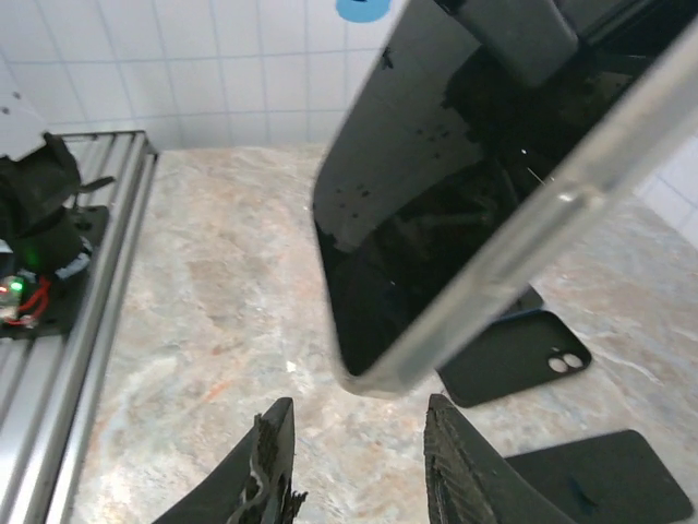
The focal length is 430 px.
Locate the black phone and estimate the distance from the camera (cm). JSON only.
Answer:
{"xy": [420, 197], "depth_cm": 8.0}

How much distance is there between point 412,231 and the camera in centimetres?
7.8

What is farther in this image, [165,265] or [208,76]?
[208,76]

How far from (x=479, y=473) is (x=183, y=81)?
733 mm

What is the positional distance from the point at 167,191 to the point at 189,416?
344mm

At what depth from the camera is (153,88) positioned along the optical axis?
2.162 ft

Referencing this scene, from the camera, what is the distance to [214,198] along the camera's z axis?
57.9cm

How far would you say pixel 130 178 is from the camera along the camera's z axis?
60.4 centimetres

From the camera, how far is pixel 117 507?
0.30 m

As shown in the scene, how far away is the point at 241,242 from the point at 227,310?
0.349ft

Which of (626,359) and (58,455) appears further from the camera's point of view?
(626,359)

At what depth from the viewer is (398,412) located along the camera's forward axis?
36.7 centimetres

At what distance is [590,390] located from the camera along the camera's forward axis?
15.45 inches

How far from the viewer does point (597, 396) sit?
387mm

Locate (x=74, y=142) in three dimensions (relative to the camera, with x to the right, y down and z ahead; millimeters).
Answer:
(-441, -190, 668)

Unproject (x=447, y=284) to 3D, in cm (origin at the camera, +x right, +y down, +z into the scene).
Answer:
(1.4, 0.3, 6.3)

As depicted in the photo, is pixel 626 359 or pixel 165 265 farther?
pixel 165 265

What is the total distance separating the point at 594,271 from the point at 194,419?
469 mm
